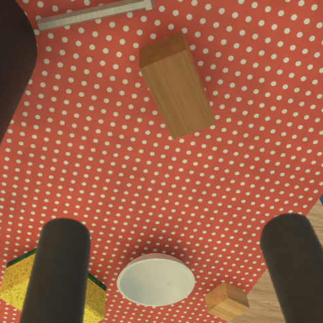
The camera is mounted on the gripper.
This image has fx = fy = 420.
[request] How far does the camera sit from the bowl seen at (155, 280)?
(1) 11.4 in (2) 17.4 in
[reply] (2)
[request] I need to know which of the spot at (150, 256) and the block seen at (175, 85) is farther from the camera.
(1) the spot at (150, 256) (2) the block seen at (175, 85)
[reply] (1)
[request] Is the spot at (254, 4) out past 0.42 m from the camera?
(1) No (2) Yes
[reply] (1)
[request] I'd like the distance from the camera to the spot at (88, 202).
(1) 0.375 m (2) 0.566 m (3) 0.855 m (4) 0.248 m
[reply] (1)
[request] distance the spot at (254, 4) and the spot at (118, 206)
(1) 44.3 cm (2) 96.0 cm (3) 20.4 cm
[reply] (3)
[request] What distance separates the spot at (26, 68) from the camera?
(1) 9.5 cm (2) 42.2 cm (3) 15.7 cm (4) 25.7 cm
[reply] (4)
